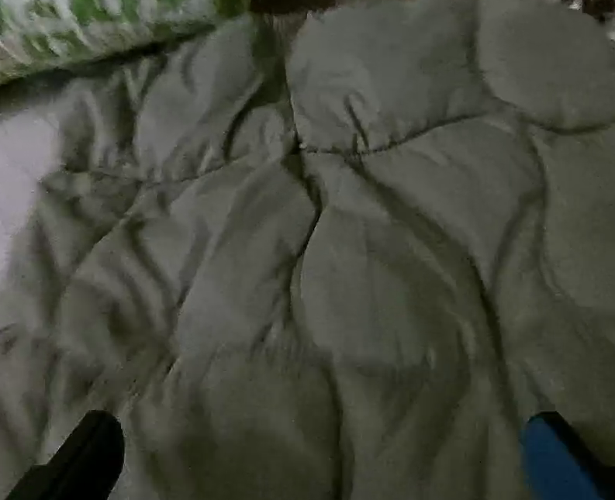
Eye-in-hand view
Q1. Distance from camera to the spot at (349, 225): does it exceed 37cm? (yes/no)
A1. no

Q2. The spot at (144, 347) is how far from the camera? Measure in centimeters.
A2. 14.5cm

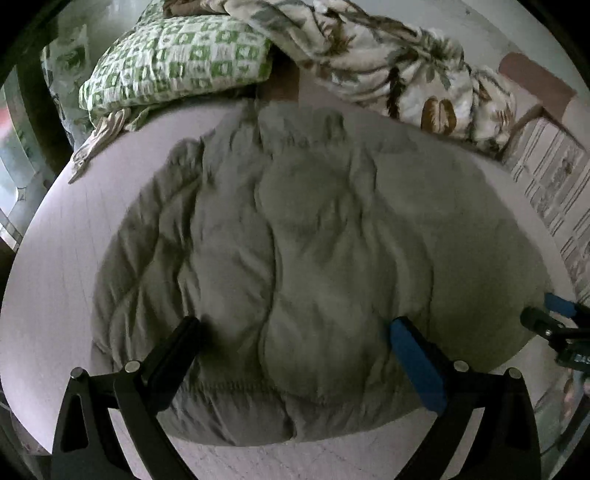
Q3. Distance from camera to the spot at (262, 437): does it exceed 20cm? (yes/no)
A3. no

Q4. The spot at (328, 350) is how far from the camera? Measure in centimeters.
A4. 10.1cm

